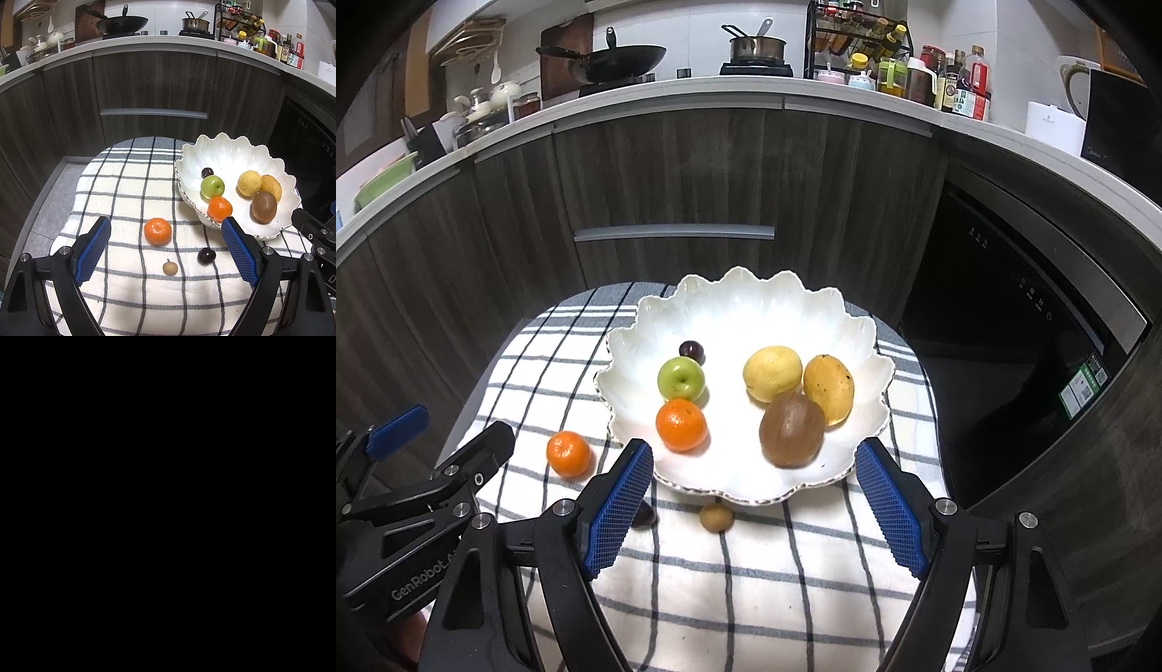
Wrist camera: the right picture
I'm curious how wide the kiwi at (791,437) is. 0.059m or so.
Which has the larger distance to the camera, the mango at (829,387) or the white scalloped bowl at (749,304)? The white scalloped bowl is further.
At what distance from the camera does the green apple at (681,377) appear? 0.300m or so.
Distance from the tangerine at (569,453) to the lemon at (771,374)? Roughly 0.209m in a straight line.
